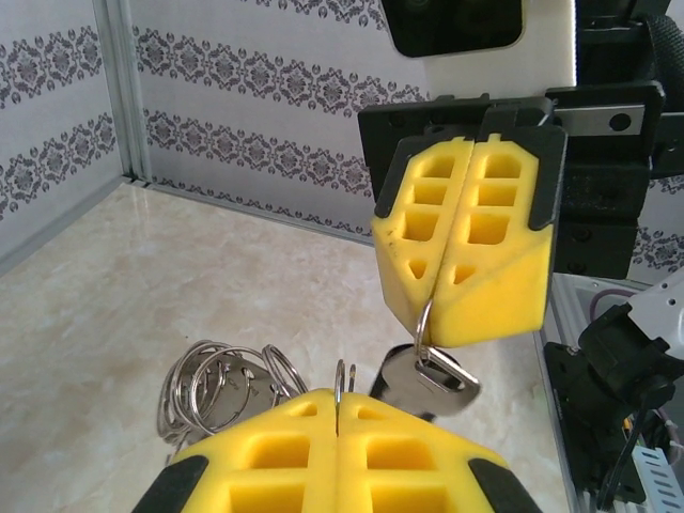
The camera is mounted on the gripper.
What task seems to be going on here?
A robot seems to be picking up or separating metal items on rings with its grippers.

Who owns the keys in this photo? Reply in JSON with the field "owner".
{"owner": "can't tell from the photo"}

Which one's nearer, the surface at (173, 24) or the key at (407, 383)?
the key at (407, 383)

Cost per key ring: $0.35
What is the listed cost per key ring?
The listed cost is $0.35 per key ring.

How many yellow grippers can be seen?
Two yellow grippers can be seen.

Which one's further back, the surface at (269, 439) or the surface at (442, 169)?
the surface at (442, 169)

